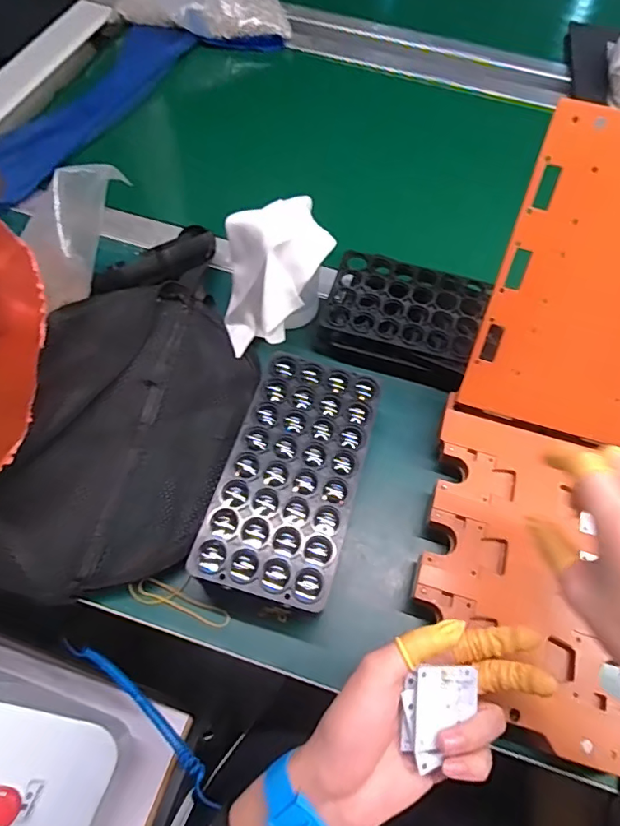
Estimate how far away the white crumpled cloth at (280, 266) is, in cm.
45.4
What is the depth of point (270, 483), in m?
0.382
